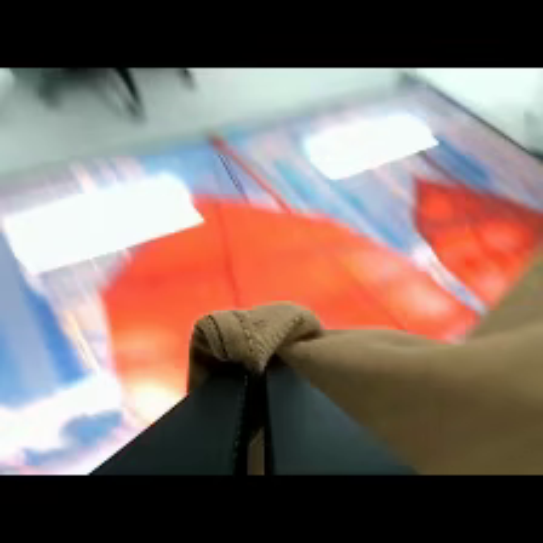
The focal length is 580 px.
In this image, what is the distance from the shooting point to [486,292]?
95.1cm

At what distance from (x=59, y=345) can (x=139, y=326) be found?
112 millimetres

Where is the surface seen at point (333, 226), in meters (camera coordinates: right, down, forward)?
(0.142, -0.096, 1.033)

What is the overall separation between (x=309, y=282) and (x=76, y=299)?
1.178 feet

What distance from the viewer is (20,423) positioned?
722 mm

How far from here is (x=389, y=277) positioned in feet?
3.140

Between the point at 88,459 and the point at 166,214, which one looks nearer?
the point at 88,459

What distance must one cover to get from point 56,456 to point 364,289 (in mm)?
515

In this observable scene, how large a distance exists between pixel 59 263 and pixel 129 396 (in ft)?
0.903

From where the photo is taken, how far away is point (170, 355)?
811mm

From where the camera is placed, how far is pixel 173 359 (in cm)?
80.6

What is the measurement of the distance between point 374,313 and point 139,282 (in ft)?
1.197

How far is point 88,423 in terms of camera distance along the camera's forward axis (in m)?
0.731

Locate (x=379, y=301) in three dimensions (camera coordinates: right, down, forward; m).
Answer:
(0.198, 0.033, 0.915)

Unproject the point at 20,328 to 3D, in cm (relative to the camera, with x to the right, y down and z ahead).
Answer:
(-32.7, 6.7, 81.9)

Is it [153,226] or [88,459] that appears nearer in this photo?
[88,459]

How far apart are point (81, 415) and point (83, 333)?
5.18 inches

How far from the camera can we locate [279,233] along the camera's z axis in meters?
1.005

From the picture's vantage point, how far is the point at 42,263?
35.77 inches

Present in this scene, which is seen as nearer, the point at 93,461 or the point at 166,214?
the point at 93,461

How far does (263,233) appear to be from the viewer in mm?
1001
